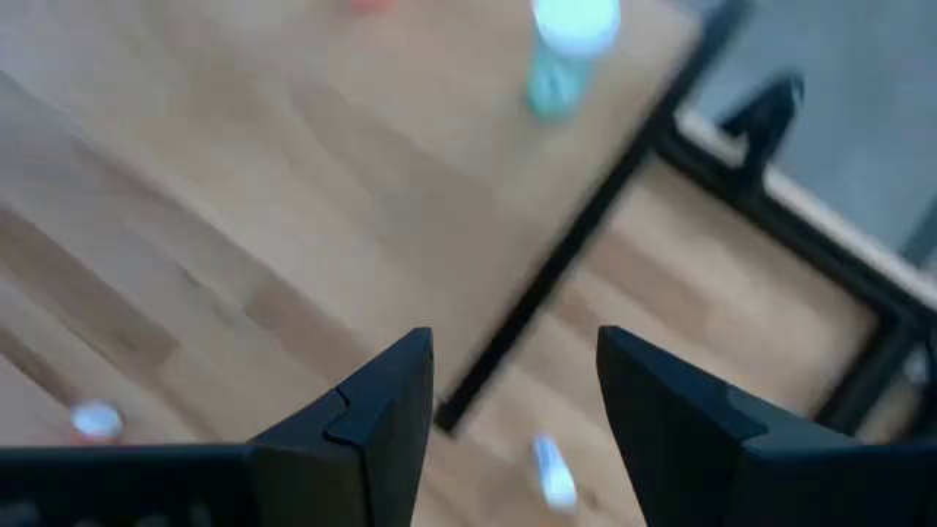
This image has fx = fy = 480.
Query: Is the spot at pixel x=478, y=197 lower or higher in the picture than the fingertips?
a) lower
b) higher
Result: b
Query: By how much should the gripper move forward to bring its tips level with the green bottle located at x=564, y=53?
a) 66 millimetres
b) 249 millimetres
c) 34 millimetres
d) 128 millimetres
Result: a
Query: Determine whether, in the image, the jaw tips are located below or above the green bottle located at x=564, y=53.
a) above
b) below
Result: b
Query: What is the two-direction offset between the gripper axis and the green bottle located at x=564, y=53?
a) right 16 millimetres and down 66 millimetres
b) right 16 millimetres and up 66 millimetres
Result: b
